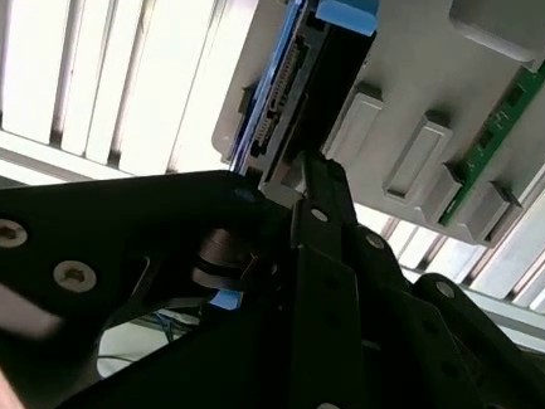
Q1. Farther one, the surface at <108, 22> or the surface at <173, 364>?
A1. the surface at <108, 22>

Q2. Between the surface at <28, 140> and the surface at <95, 3>, which is nearer the lens?
A2. the surface at <95, 3>

Q3. Quick one: the surface at <256, 208> or the surface at <88, 83>, which is farther out from the camera?
A3. the surface at <88, 83>

Q4. What's the as-the-crow-flies distance from the surface at <88, 83> to the surface at <28, 140>?
A4. ~6.3 cm

